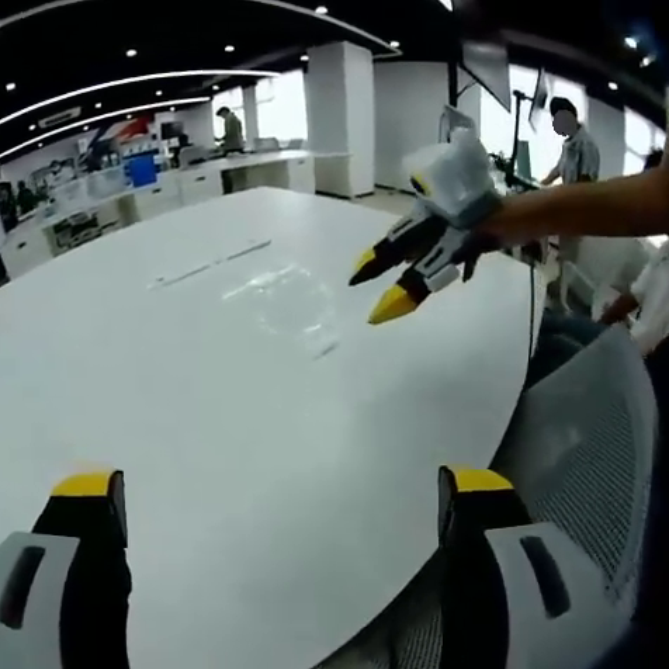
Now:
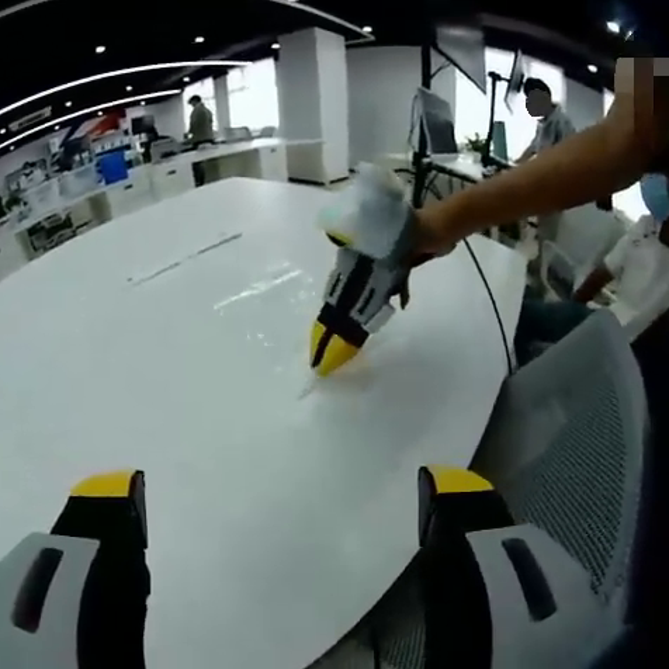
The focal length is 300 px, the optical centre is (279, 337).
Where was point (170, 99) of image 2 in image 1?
[199, 106]
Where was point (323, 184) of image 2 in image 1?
[349, 198]
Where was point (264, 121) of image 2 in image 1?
[293, 133]
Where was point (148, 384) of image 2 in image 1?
[172, 379]
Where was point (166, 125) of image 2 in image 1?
[195, 132]
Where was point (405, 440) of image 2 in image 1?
[423, 446]
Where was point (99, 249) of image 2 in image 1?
[126, 248]
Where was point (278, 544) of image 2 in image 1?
[293, 541]
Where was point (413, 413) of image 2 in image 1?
[432, 421]
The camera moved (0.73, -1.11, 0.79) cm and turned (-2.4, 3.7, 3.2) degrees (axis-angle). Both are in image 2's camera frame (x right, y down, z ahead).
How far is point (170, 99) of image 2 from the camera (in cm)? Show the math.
Same point in image 1: (199, 106)
Lens distortion: too large to triangulate
Depth by eye ~ 494.7 cm
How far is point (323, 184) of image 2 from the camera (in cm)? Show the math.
Same point in image 1: (349, 198)
Lens distortion: too large to triangulate
Depth by eye ~ 400.6 cm
